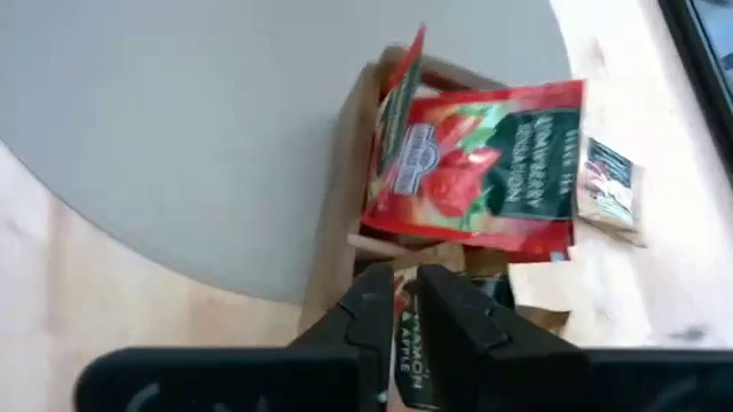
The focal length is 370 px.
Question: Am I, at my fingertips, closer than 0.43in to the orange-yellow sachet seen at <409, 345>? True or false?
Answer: false

